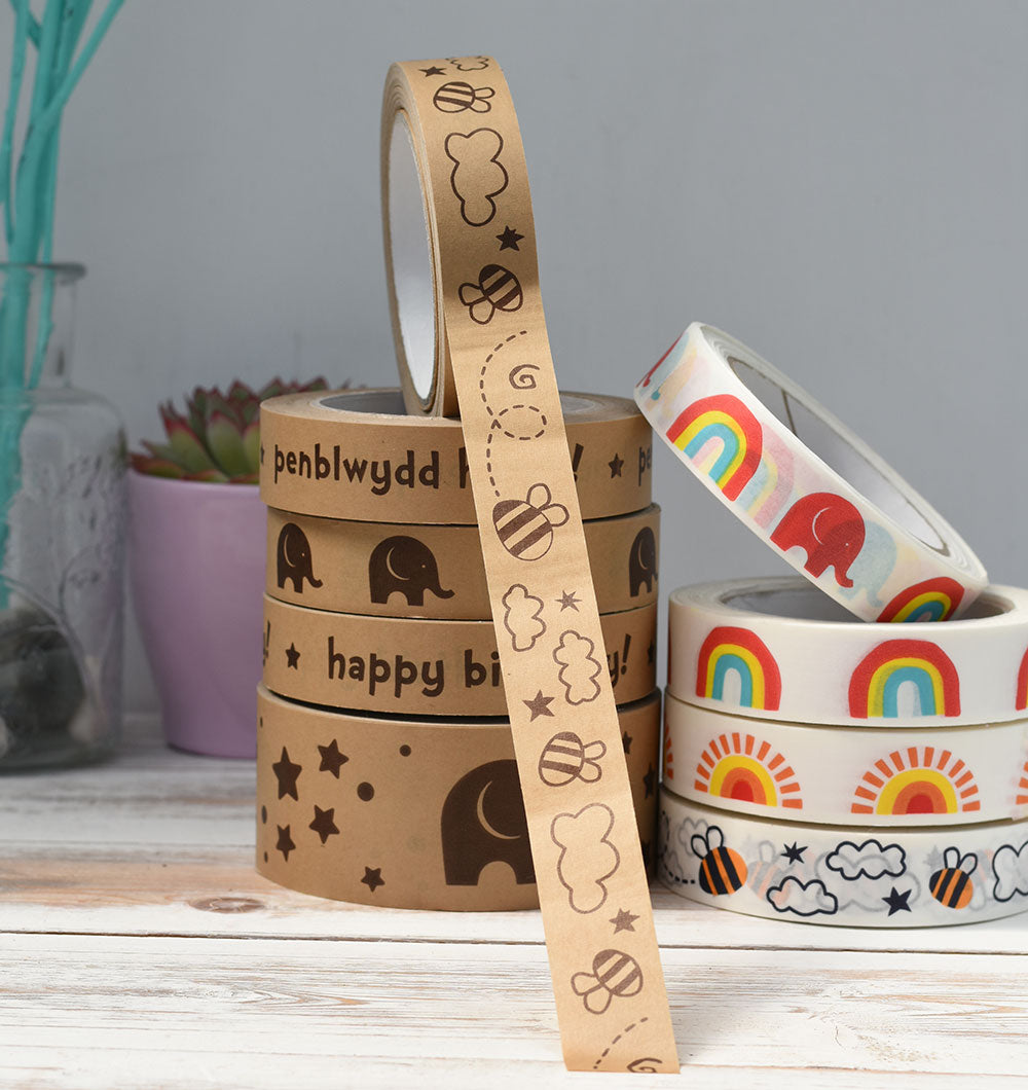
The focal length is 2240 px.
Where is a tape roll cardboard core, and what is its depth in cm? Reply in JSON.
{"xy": [412, 260], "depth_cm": 61.8}
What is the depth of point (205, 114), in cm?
70.9
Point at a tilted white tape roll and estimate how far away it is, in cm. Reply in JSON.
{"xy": [806, 482], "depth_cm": 53.7}
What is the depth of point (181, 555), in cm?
66.6
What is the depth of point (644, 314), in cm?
71.6
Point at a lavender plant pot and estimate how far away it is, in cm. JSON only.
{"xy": [200, 606], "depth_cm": 66.6}
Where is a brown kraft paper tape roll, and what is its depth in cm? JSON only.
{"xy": [525, 530], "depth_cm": 52.2}
